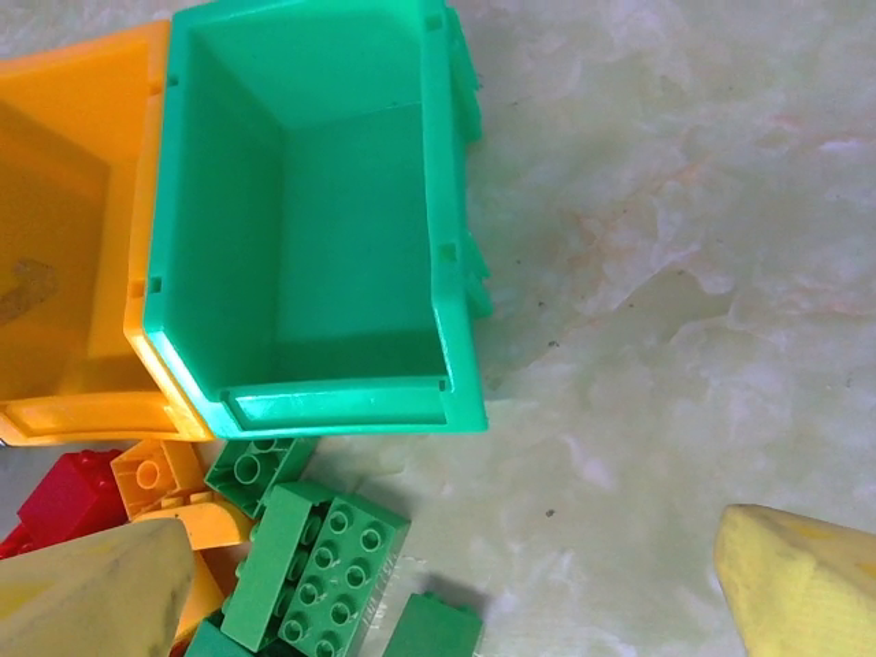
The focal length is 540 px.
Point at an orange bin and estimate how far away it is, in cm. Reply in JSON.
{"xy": [80, 106], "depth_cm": 28.4}
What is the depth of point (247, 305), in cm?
24.4
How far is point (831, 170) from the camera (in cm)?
22.0
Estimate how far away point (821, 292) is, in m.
0.21
